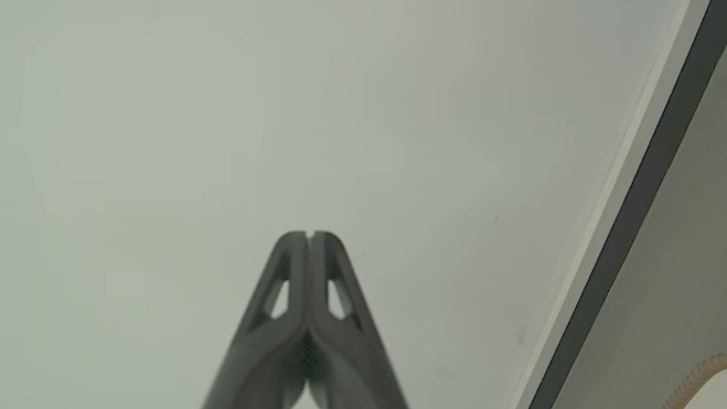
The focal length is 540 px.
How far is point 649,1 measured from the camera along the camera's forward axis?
1.791 feet

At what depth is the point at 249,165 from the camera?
53.7 centimetres

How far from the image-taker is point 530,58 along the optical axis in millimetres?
556

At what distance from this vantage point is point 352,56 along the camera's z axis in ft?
1.67

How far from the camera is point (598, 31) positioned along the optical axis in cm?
55.5
